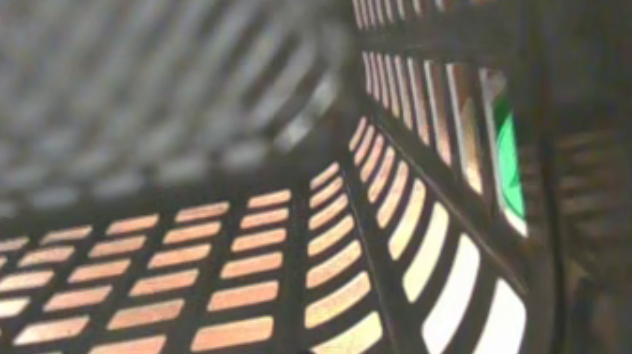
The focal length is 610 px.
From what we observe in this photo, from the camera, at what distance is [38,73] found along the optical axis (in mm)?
309

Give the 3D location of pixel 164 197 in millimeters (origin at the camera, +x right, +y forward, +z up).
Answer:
(-82, 322, -11)

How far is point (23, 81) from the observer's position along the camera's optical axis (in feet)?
1.018

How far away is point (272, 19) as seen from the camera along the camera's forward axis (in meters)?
0.300

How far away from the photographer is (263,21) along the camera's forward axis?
301 millimetres

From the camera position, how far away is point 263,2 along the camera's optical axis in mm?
298

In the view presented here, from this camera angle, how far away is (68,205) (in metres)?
0.323

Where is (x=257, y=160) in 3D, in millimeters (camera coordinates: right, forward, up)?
(-31, 316, 9)

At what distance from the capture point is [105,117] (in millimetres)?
313

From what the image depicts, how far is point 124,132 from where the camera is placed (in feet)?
1.032

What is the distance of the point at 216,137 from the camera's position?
31.5 cm
